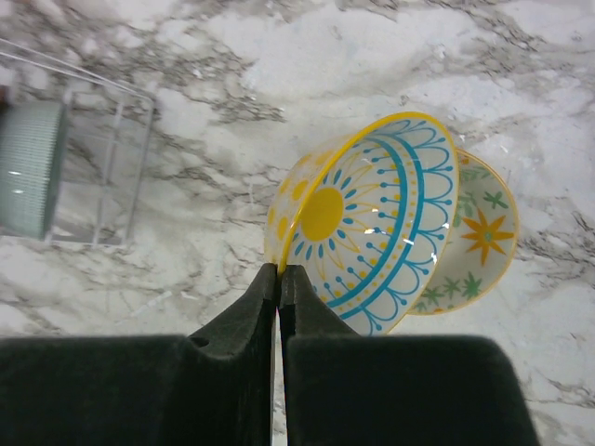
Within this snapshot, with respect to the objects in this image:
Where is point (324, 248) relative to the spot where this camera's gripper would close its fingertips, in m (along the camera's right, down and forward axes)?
(0.021, -0.005, 0.053)

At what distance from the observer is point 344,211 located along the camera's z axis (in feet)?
0.672

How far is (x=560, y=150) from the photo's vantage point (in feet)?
0.957

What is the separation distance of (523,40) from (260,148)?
0.749ft

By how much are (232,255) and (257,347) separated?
0.306 metres

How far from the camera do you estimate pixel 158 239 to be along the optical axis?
380mm

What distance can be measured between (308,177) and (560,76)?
0.260 m

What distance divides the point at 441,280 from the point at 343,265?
105mm

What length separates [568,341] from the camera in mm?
326

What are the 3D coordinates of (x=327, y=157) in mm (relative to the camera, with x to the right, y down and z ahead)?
(11, -26, 143)

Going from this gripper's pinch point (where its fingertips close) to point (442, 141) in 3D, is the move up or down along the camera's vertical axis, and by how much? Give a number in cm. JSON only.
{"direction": "up", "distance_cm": 6.0}

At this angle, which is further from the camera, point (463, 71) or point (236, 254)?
point (236, 254)

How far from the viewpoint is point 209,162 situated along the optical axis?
0.350 metres

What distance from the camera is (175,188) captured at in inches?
14.30

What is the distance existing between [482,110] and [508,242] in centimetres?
11.6

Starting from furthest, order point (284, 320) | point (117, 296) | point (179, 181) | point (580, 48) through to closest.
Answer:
point (117, 296) > point (179, 181) > point (580, 48) > point (284, 320)

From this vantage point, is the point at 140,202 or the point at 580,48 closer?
the point at 580,48

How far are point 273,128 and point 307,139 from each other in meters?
0.032

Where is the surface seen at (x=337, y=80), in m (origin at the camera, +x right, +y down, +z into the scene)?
(0.032, -0.123, 0.311)

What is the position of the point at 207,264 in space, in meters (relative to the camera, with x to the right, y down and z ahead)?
(-0.094, 0.041, 0.376)

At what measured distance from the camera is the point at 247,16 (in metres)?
0.312

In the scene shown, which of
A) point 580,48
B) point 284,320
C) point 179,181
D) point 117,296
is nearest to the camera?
point 284,320

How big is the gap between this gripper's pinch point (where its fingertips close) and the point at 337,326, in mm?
67

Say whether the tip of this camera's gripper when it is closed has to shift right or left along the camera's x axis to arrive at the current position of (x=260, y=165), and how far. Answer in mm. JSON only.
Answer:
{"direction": "left", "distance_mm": 29}

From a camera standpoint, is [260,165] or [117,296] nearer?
[260,165]

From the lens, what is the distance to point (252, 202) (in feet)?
1.153

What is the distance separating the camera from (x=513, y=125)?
0.294 metres
